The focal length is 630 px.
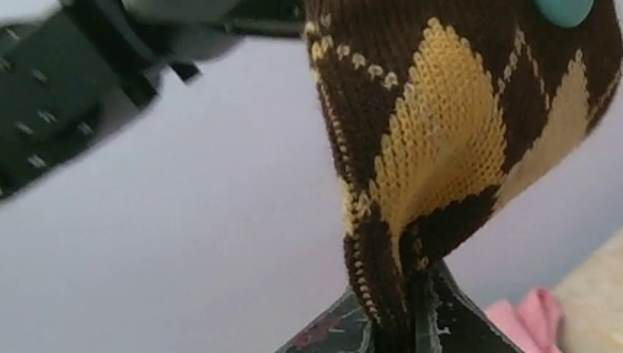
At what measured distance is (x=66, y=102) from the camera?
25.9 centimetres

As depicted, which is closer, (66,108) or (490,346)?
(490,346)

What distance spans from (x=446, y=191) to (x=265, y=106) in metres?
0.567

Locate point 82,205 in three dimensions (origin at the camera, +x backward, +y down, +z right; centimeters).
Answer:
(-66.8, 2.8, -22.1)

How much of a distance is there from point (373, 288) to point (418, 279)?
2.0 centimetres

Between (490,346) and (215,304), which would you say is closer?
(490,346)

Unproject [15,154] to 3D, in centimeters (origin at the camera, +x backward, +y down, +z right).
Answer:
(-27.2, -0.9, -11.5)

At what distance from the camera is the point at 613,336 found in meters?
0.534

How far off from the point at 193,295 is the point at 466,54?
628mm

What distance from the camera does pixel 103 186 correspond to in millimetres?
666

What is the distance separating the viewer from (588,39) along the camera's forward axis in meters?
0.112

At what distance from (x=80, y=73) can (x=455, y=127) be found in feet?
0.630

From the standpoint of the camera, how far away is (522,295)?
2.343ft

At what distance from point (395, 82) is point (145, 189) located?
603 mm

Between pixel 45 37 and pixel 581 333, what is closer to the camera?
pixel 45 37

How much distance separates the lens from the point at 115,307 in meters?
0.688

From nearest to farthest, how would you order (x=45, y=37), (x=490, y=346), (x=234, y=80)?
(x=490, y=346), (x=45, y=37), (x=234, y=80)

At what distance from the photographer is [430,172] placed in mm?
99

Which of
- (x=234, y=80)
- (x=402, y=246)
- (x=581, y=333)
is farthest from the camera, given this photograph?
(x=234, y=80)

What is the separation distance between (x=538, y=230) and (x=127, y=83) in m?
0.567

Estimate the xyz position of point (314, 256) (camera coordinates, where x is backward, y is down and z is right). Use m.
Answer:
(-0.692, 0.086, 0.006)

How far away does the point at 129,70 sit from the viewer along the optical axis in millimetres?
258

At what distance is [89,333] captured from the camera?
691mm
